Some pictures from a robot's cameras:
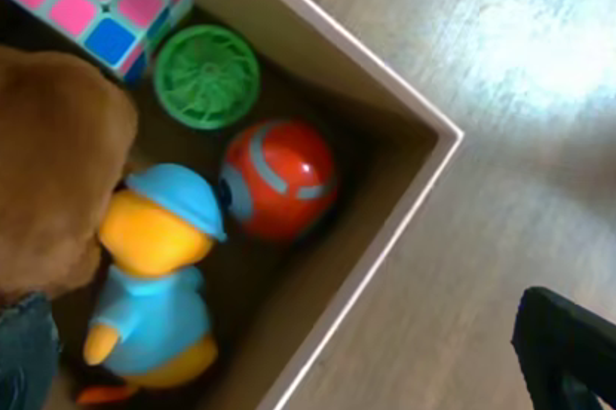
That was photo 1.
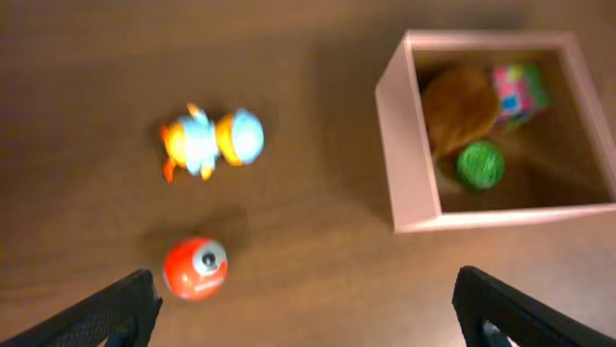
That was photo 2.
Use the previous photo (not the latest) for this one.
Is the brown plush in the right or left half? left
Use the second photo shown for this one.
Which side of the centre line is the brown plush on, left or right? right
